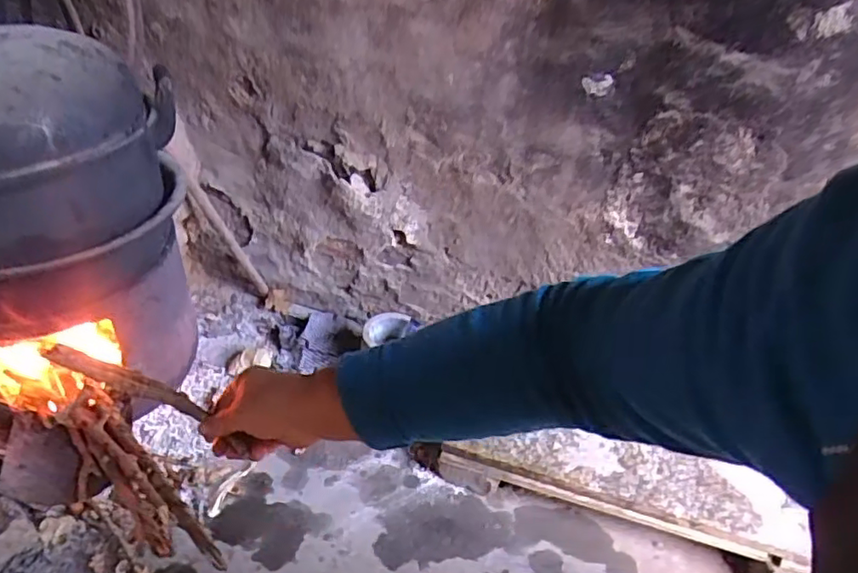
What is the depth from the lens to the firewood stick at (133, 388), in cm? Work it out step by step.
Edge pixels: (40, 350), (206, 411)
Actual size across the view ≈ 17.7 cm
Apparent size = √((206 - 40)² + (411 - 350)²) = 177 px
Focal length ≈ 600 px
Distance = focal length × actual size / apparent size = 600 × 17.7 / 177 = 60.0 cm
